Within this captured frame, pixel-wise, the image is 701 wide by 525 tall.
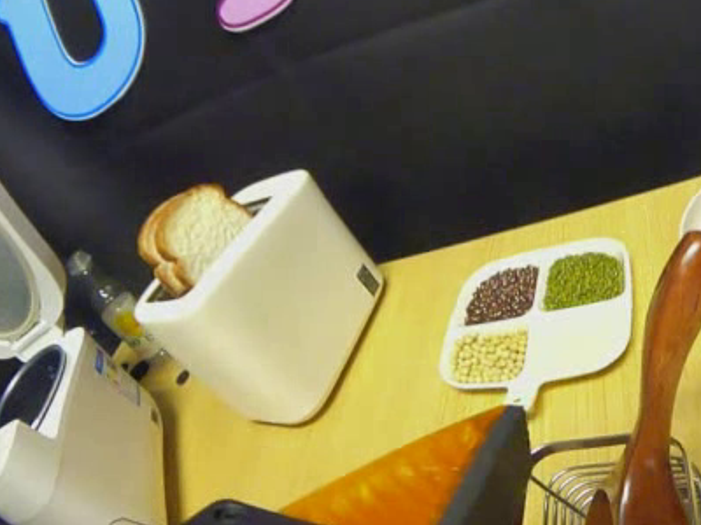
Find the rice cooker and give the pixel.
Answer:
[67, 461]

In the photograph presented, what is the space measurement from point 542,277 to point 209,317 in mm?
275

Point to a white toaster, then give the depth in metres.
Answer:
(267,321), 0.463 metres

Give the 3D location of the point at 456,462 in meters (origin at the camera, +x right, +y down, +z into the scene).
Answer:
(0.020, 0.054, 0.127)

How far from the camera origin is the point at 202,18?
2.046ft

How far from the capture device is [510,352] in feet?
1.292

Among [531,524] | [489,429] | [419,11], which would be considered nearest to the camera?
[489,429]

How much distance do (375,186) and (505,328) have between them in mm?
324

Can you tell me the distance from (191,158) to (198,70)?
0.454 ft

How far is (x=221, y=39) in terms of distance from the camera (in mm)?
633

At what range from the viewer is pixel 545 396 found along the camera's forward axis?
0.353m

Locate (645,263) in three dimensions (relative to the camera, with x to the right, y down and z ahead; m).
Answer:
(0.226, 0.004, 0.389)

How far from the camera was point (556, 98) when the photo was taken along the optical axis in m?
0.543

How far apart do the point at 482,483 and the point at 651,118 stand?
552 mm

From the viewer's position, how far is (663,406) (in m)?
0.164

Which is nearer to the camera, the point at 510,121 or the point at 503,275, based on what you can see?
the point at 503,275

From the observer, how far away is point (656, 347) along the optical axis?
0.539 ft

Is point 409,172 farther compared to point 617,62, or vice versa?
point 409,172

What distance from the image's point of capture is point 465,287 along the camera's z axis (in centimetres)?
49.0

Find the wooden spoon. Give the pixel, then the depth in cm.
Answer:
(663, 433), 16.3 cm
